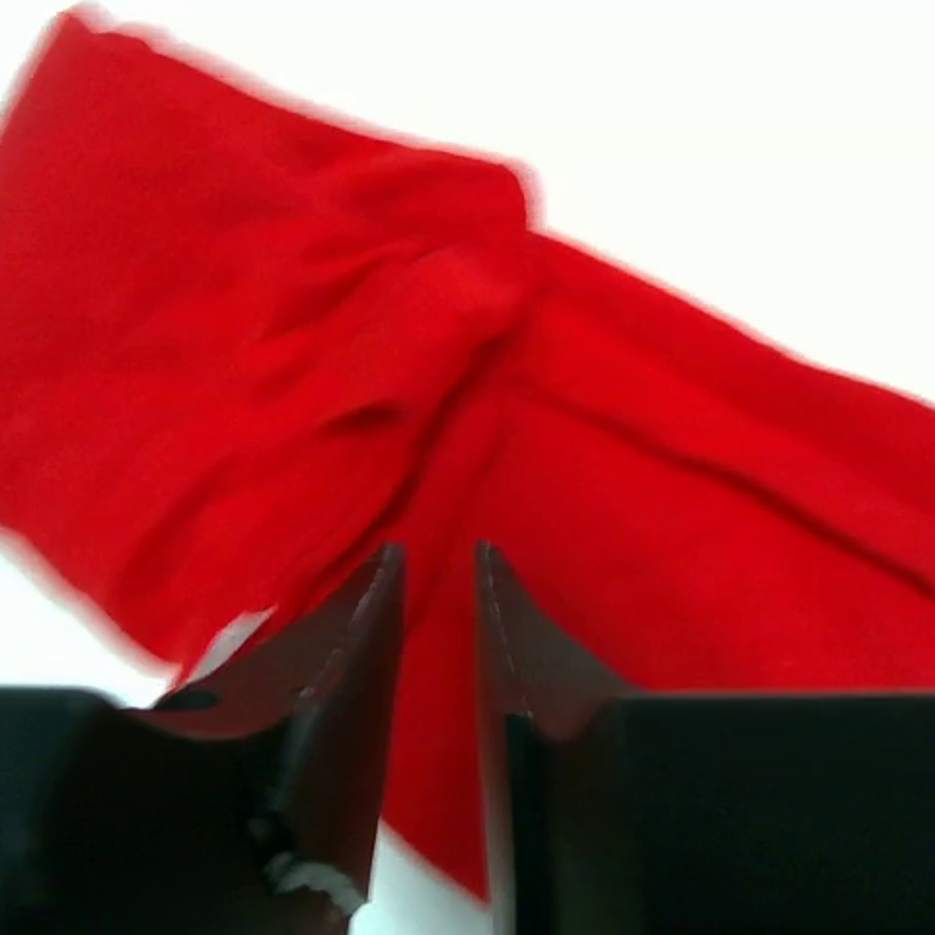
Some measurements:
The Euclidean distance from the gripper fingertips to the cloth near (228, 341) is 0.103 meters.
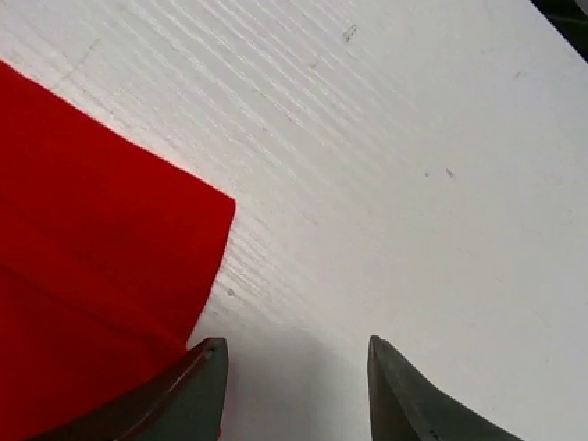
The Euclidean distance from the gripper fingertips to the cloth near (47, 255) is 0.077 meters.
